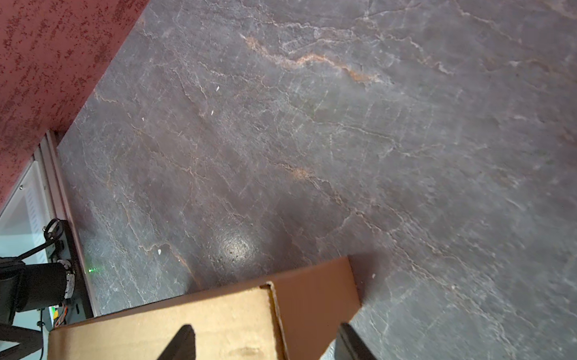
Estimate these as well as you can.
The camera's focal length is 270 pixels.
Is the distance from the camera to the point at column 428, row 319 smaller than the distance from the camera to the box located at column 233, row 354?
no
